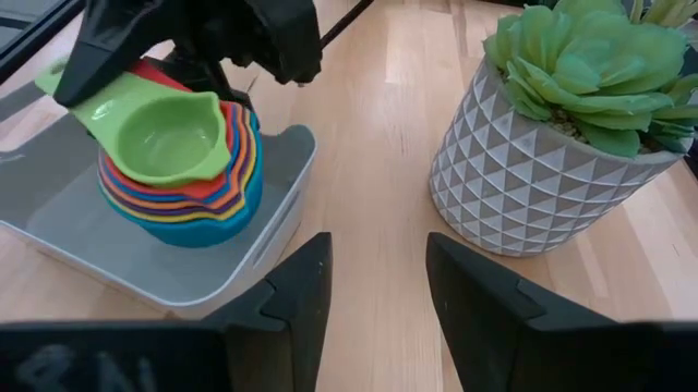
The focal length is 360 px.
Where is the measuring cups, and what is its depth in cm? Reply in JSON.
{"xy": [180, 174], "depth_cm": 16.2}
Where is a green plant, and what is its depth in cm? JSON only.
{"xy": [594, 74], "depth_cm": 18.1}
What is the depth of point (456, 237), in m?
0.29
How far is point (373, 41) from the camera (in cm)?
45.6
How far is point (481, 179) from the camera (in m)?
0.24
